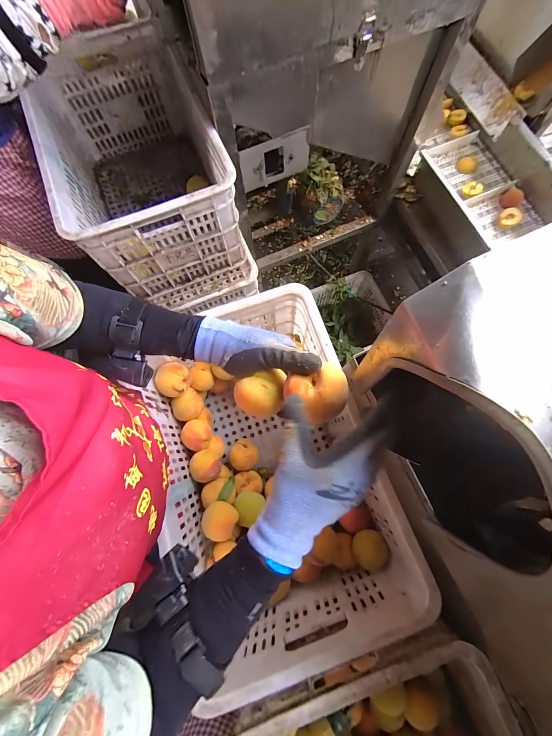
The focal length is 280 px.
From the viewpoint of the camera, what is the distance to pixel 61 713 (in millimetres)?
177

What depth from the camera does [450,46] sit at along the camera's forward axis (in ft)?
2.114

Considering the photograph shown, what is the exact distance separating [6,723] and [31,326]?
0.256 meters

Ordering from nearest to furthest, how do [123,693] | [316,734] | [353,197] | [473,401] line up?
[473,401] → [123,693] → [316,734] → [353,197]

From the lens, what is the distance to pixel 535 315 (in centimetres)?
16.6

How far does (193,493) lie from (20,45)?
0.785 metres

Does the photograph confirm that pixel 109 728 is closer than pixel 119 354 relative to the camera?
Yes

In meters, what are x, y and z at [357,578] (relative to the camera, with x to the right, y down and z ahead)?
(0.145, 0.375, 0.503)

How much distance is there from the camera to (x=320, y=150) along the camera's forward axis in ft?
3.627

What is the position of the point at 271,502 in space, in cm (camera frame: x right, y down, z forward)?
(-0.4, 12.3, 25.8)

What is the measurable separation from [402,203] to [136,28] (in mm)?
950

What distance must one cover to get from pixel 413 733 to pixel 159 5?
1.563 metres

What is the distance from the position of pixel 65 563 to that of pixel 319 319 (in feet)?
1.389

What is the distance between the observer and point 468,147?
3.867ft

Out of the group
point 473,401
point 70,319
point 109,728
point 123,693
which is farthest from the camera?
point 70,319

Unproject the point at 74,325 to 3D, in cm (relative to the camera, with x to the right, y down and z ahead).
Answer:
(-23.2, -5.0, 32.5)

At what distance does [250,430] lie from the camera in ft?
2.308

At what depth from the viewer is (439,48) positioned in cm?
64.2

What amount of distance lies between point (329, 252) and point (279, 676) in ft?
5.593

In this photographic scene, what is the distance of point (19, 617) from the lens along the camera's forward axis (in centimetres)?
16.0

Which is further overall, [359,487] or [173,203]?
[173,203]

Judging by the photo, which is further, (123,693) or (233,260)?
(233,260)

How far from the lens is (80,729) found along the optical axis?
0.181 m
